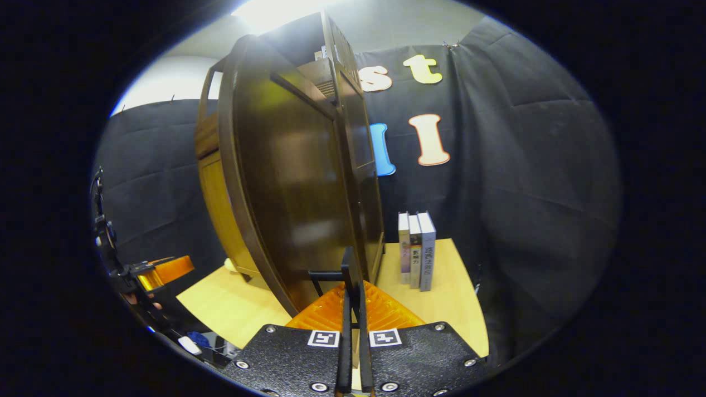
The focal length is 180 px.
The surface at [439, 196] is further than the surface at [365, 301] by how much? Answer: 80.9 centimeters
How far away from the viewer does the surface at [399, 112] sit? Answer: 86.1 centimeters
Compute the norm of the vector from the surface at [429, 102] to the surface at [365, 301]. Answer: 108.4 centimeters
What's the camera depth reading for the surface at [379, 104]? Answer: 86.5 centimeters
Compute the depth of the surface at [253, 234] in camera coordinates. Answer: 10.6 centimeters
Give me the depth of the surface at [429, 102]. Answer: 81.0 centimeters
i need the depth for the surface at [407, 180] Answer: 93.8 centimeters
